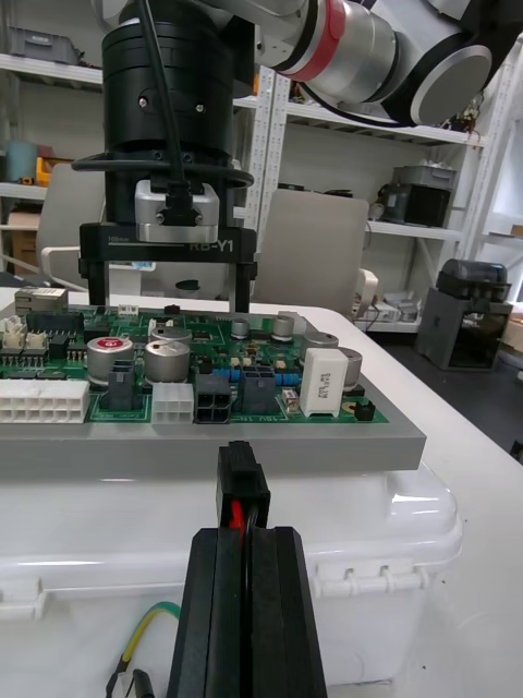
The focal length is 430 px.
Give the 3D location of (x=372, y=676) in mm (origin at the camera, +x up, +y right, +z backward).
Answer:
(-167, 58, -214)

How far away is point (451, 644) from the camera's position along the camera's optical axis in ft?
0.797

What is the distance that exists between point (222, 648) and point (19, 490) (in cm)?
10.3

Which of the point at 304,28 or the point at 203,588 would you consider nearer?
the point at 203,588

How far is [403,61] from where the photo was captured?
381 mm

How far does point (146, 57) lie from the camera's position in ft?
0.819

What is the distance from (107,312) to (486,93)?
333.2 centimetres

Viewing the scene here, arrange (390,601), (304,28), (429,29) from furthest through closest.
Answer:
(429,29) → (304,28) → (390,601)

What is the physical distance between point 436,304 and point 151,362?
2896 mm

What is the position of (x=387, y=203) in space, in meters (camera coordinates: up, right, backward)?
(1.032, 0.927, -3.051)

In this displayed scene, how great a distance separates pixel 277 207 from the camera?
1885mm

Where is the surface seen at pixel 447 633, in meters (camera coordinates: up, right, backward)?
(-0.169, 0.112, -0.249)

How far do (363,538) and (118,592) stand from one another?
0.097 meters

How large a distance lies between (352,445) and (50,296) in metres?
0.191

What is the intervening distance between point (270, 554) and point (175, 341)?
10.8 centimetres

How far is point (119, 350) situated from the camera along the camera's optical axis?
0.562 feet

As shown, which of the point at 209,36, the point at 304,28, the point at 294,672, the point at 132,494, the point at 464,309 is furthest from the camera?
the point at 464,309

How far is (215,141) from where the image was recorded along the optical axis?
0.274 meters

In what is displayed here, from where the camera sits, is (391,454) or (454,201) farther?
(454,201)

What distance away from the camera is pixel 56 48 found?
2083mm

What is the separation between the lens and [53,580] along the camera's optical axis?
152mm

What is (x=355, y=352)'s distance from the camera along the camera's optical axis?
19.9 centimetres

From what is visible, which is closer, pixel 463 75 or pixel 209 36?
pixel 209 36
